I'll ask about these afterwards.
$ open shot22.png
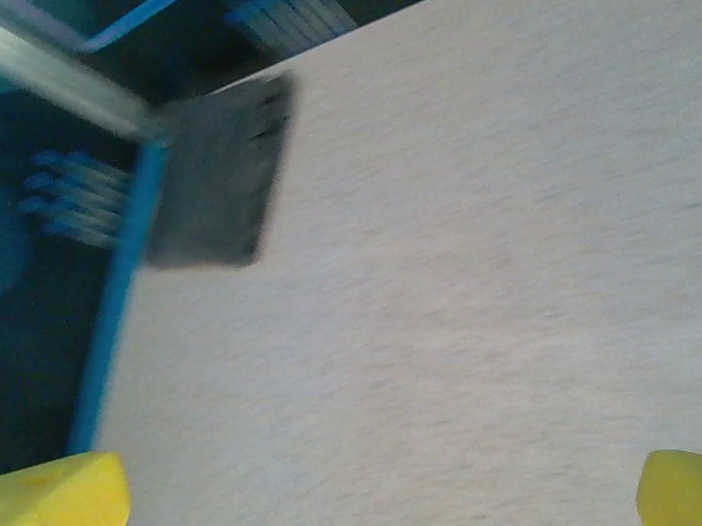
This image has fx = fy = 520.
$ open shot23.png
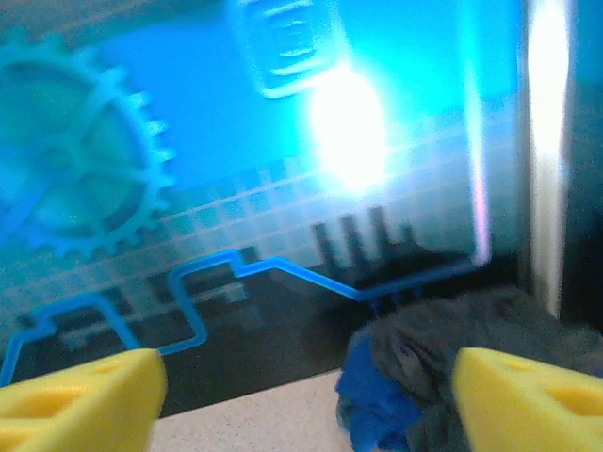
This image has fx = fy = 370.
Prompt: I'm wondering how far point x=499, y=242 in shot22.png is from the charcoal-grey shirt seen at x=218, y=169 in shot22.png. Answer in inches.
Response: 14.7 in

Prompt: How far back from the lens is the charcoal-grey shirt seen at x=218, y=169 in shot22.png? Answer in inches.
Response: 25.6 in

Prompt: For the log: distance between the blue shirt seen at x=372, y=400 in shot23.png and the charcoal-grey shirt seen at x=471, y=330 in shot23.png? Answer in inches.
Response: 6.5 in

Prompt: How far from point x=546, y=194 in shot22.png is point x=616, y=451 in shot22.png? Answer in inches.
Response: 7.9 in

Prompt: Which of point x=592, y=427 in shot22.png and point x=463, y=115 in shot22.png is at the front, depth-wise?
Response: Point x=592, y=427 in shot22.png

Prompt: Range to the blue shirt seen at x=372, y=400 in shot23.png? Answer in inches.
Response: 17.8 in

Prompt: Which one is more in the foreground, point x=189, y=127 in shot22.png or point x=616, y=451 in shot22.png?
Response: Point x=616, y=451 in shot22.png

